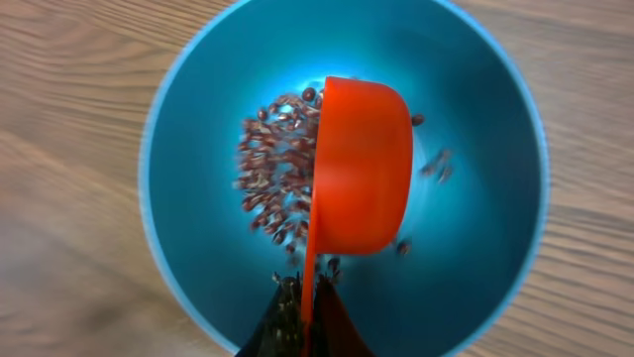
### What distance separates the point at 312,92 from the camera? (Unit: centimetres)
Somewhere near 18.8 cm.

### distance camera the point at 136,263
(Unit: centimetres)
I'd estimate 27.5 cm.

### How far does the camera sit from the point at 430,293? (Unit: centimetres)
The point at 430,293 sits about 15.4 cm away.

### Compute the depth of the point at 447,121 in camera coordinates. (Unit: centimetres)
Maybe 16.6 cm.

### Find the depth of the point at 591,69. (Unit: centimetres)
Depth: 19.2 cm.

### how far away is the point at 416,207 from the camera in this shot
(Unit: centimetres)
Its depth is about 18.7 cm.

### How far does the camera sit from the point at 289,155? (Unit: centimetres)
Close to 19.7 cm.

